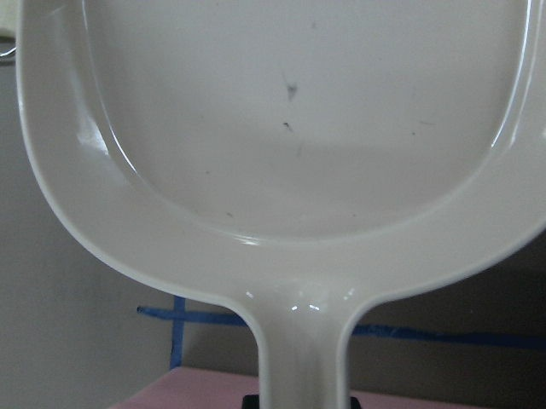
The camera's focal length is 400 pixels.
Query: is the point at column 530, row 75 nearer to camera compared to the point at column 90, row 36
Reply YES or NO.
Result: YES
Query: I want to know how far the point at column 57, row 33 is from the point at column 185, row 211.
Result: 0.105 m
Query: What depth does the camera see the point at column 158, row 112 at?
Result: 0.194 m
Query: Give me the range from the camera to the point at column 57, row 33.
Result: 0.188 m
Query: Need depth of the point at column 310, row 239 from the camera.
Result: 0.177 m
Query: What is the distance between the camera and the point at column 185, row 211?
Result: 0.188 m
Query: Depth of the point at column 61, row 123 from the viewer?
Result: 0.183 m
